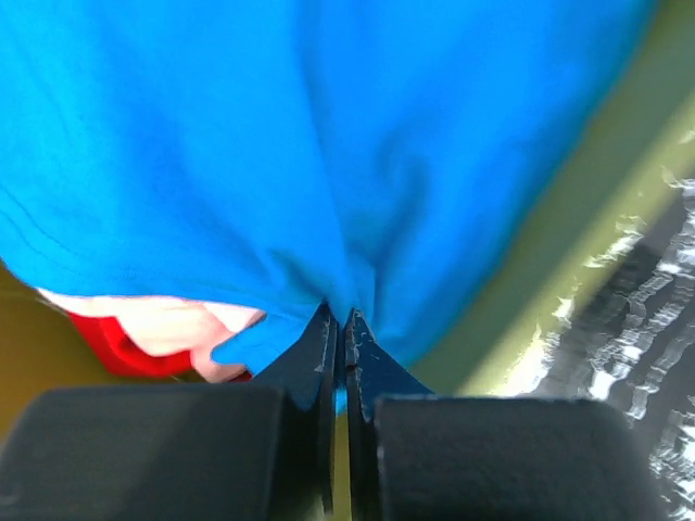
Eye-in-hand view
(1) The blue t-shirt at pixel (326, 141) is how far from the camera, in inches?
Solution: ~6.2 in
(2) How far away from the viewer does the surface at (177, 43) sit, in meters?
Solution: ~0.142 m
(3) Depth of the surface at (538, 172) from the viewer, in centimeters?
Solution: ~17.1 cm
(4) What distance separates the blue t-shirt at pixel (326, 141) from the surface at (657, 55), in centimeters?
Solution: ~12.5 cm
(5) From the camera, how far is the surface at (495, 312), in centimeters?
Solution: ~16.0 cm
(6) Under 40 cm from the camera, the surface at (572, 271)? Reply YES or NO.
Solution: YES
